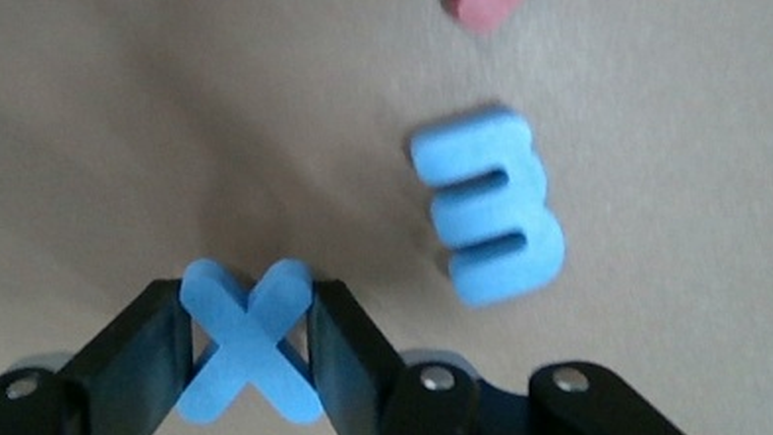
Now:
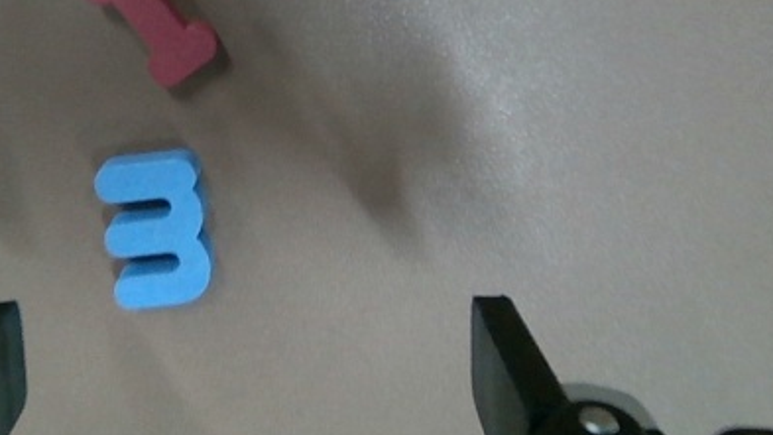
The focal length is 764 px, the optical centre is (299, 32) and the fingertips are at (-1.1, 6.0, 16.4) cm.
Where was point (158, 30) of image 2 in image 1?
out of view
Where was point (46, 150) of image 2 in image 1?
[333, 145]
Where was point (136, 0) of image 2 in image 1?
out of view
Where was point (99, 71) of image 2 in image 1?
[392, 35]
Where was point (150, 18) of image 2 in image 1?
out of view
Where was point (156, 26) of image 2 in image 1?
out of view
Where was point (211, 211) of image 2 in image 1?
[549, 174]
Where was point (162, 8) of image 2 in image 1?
out of view
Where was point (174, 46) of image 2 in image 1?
out of view
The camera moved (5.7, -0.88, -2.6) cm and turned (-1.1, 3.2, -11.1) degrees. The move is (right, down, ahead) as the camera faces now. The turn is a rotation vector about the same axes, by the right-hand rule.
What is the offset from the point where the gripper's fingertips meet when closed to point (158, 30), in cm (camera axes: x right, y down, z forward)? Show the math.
In image 1: out of view, so can't triangulate
Depth ≈ 17.1 cm
Right of the camera = (x - centre x) · depth / focal length = (158 - 299) · 17.1 / 764 = -3.2 cm
Down from the camera = (y - centre y) · depth / focal length = (30 - 32) · 17.1 / 764 = 0.0 cm
From the fingertips = (right, down, depth) - fingertips = (-3.2, 0.0, 17.1) - (-1.1, 6.0, 16.4) = (-2.1, -6.0, 0.7) cm
Between the fingers? no
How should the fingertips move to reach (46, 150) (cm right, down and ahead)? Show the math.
In image 1: (333, 145)
Lens distortion: small
Without the rotation = (333, 145) rotated by (1.1, -3.2, 11.1) degrees = (270, 130)
Disparity in x = 270 - 46 = 224 px
Pixels from centre = 270 - 299 = -29 px
Depth = (focal length · move right - pixels from centre · move ahead) / disparity = (764 · 5.7 - (-29) · (-2.6)) / 224 = (4354.8 - 75.4) / 224 = 4279.4 / 224 = 19.1 cm
Right of the camera = (x - centre x) · depth / focal length = (46 - 299) · 19.1 / 764 = -6.3 cm
Down from the camera = (y - centre y) · depth / focal length = (150 - 32) · 19.1 / 764 = 3.0 cm
From the fingertips = (right, down, depth) - fingertips = (-6.3, 3.0, 19.1) - (-1.1, 6.0, 16.4) = (-5.2, -3.0, 2.7) cm
Between the fingers? no
